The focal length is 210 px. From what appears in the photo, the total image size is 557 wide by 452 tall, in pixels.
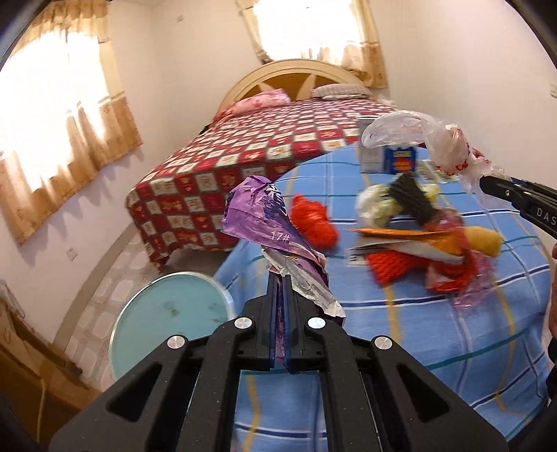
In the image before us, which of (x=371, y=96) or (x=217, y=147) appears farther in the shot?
(x=371, y=96)

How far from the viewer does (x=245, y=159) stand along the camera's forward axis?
2.410 ft

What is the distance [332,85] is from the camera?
1896mm

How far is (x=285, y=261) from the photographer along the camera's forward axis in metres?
0.131

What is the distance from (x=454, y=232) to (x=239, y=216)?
20.8 cm

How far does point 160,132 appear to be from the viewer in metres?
2.104

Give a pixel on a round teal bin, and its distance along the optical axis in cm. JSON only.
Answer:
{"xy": [170, 313], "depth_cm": 34.1}

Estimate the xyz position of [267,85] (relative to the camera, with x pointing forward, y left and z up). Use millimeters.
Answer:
(2165, 135, 1722)

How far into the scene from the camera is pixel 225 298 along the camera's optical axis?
0.853 feet

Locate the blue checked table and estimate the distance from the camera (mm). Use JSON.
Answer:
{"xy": [434, 313], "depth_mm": 167}

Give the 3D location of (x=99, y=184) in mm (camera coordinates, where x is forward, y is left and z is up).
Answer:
(1312, 1515, 376)

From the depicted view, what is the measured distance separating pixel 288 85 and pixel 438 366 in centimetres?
272.6

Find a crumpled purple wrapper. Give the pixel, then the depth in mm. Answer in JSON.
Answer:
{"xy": [268, 212], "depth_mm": 143}

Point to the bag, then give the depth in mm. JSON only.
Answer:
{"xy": [417, 136], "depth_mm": 143}

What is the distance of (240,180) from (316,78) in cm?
211.3

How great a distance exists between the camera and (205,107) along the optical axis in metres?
2.400

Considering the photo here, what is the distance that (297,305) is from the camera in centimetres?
9.2

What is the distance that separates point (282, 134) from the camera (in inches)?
35.86

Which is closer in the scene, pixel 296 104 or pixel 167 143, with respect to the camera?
pixel 296 104

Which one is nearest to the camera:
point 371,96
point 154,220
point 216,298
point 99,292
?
point 216,298

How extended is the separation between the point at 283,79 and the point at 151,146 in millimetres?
1719
